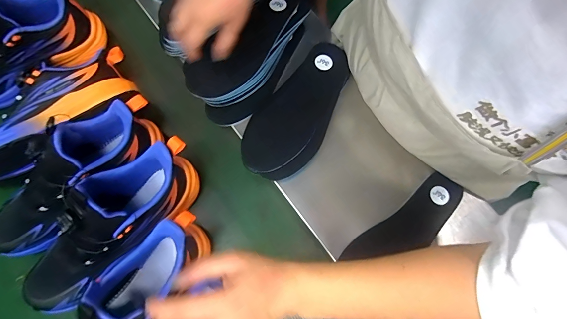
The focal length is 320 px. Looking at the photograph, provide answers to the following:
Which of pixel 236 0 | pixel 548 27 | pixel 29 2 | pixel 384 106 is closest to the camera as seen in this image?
pixel 548 27

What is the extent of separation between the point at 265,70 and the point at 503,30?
35.1 cm

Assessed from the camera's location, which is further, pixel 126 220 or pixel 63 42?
pixel 63 42

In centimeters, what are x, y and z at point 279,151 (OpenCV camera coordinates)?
(-0.6, -1.1, 46.2)

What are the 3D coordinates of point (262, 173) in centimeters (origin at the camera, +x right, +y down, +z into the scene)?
(-3.0, 1.9, 45.4)

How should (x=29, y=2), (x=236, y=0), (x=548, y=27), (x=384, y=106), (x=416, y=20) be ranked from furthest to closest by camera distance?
(x=29, y=2)
(x=384, y=106)
(x=236, y=0)
(x=416, y=20)
(x=548, y=27)

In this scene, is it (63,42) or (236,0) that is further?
(63,42)

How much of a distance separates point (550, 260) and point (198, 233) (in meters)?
0.367

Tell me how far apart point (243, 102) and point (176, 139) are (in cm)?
14.2

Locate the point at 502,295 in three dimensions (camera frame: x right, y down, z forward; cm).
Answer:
(15.8, 9.9, 23.4)

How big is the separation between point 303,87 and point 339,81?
2.33 inches

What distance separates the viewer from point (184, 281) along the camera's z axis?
0.278 metres

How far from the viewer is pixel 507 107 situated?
215 mm

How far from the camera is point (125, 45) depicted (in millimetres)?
539

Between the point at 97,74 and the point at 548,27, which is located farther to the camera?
the point at 97,74

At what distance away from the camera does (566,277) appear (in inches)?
8.34

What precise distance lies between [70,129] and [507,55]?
45.2 cm

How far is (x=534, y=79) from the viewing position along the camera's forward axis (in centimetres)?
19.3

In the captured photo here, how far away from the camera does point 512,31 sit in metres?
0.192

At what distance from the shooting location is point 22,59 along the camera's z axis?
466mm

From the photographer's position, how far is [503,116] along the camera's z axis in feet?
0.725

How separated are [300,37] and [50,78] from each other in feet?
1.228

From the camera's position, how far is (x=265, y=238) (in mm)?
470
